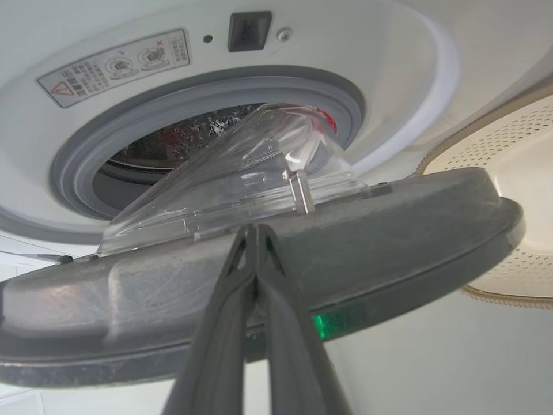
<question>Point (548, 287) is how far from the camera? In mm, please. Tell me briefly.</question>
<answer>Looking through the camera, point (548, 287) is about 397 millimeters away.</answer>
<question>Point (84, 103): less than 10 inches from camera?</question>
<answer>yep</answer>
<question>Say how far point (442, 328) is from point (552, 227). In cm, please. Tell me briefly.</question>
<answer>The Euclidean distance from point (442, 328) to point (552, 227) measures 30.3 centimeters.</answer>
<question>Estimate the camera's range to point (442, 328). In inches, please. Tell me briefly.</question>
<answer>The distance between the lens and point (442, 328) is 24.6 inches.</answer>
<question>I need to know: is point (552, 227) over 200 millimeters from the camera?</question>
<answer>yep</answer>
